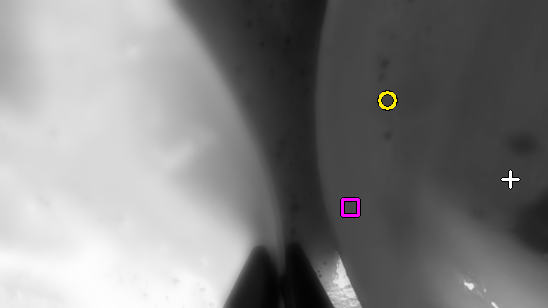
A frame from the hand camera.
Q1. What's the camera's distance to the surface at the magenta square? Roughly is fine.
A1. 0.09 m from the camera.

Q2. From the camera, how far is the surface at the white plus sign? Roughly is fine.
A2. Depth: 0.09 m.

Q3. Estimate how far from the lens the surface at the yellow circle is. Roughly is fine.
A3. That's 0.08 m.

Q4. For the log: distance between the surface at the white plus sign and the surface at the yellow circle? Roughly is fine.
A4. Looks like 0.04 m.

